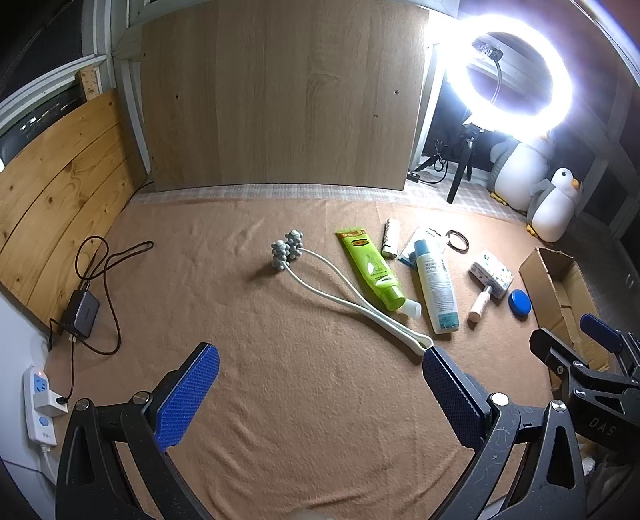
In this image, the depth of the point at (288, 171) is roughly 45.3 cm.
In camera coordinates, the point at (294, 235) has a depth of 32.0 cm.
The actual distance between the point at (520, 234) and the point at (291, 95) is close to 58.5 cm.
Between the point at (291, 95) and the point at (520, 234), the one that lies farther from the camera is the point at (520, 234).
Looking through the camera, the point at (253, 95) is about 34.4 cm away.
